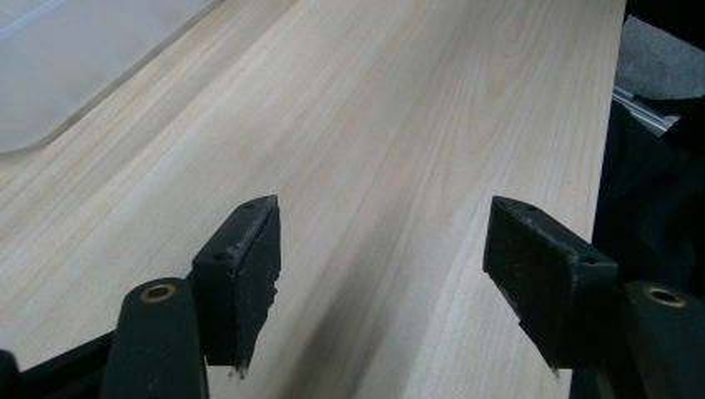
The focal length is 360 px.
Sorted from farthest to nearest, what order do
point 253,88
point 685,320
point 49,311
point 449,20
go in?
1. point 449,20
2. point 253,88
3. point 49,311
4. point 685,320

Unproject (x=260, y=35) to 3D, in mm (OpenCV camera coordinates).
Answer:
(-49, -87, 190)

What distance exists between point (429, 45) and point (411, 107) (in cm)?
5.0

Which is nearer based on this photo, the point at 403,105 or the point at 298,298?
the point at 298,298

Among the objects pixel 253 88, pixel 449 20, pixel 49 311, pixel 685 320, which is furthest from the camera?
pixel 449 20

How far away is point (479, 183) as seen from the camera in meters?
0.17

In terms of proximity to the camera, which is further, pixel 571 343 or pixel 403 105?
pixel 403 105

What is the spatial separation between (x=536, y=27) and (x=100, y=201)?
10.37 inches

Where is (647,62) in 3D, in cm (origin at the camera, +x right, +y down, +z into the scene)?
(117.1, -54.6, 142.1)

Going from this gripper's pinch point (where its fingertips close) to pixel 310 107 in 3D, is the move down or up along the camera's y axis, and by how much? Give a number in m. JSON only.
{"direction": "up", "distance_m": 0.052}

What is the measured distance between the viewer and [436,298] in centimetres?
14.5

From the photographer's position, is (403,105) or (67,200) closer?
(67,200)

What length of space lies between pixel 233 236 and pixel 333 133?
104mm

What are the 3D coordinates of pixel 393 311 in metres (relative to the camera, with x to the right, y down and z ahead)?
(0.016, 0.044, 0.140)

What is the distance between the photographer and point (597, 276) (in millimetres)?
61

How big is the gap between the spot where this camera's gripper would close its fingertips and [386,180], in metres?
0.05

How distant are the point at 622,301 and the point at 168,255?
13.6cm

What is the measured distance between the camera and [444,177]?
17.1cm

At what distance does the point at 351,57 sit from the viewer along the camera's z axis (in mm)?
194

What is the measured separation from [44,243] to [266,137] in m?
0.09

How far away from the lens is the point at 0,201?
132 mm

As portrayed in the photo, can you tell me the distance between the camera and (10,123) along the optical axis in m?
0.12

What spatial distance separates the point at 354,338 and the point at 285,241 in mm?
46

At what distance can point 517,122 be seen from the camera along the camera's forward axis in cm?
19.5

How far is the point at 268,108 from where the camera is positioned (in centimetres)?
17.1

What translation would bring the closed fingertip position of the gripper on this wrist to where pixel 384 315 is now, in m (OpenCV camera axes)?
(0.003, 0.037, 0.026)

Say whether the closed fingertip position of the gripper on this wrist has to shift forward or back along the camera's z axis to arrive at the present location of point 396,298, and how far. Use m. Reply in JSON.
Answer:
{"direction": "forward", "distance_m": 0.029}
